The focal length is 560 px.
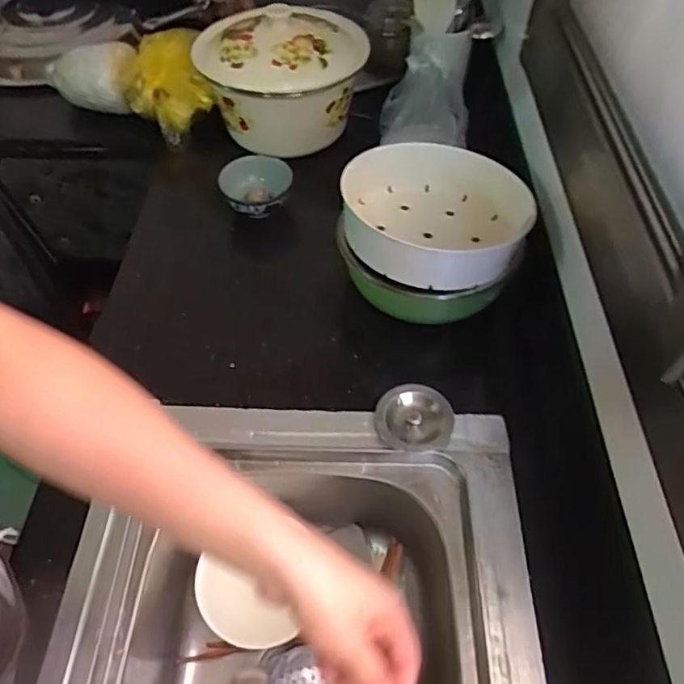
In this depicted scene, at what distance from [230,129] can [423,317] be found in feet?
1.545

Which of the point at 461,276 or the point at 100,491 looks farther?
the point at 461,276

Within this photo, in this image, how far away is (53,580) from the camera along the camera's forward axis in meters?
0.543

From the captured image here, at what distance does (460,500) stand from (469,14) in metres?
0.793

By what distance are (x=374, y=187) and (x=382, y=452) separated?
35.4 centimetres

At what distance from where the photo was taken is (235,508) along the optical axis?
336 mm

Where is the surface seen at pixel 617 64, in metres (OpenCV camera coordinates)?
(0.283, -0.285, 0.577)

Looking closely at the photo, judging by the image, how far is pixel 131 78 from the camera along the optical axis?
897mm

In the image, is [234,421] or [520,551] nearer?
[520,551]

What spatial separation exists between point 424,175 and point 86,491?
57.8 centimetres

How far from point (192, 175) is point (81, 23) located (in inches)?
20.48

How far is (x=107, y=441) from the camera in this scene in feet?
1.094

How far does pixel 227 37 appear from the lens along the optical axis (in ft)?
2.744

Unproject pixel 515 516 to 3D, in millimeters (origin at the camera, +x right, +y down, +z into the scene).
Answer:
(175, 176, 569)

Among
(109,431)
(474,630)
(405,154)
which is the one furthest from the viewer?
(405,154)

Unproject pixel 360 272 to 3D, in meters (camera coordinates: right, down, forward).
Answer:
(0.022, -0.084, 0.683)

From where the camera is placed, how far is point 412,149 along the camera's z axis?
747 millimetres

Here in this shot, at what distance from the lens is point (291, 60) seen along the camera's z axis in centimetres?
81.3

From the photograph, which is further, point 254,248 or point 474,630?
point 254,248

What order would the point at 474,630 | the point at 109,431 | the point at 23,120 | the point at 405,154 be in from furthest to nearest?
the point at 23,120 > the point at 405,154 > the point at 474,630 > the point at 109,431

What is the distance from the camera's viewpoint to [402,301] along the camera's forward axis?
0.675 meters

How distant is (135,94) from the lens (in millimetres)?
910

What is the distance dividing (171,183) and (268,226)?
0.173 metres
